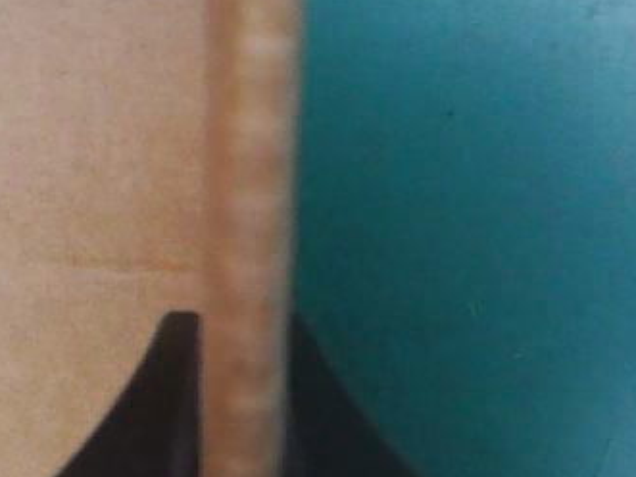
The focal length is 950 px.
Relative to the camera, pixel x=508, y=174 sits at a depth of 27.8 centimeters.
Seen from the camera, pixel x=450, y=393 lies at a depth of 28.8 centimeters.
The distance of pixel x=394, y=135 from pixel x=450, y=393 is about 7.7 centimeters.
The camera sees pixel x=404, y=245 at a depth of 29.0 centimeters.
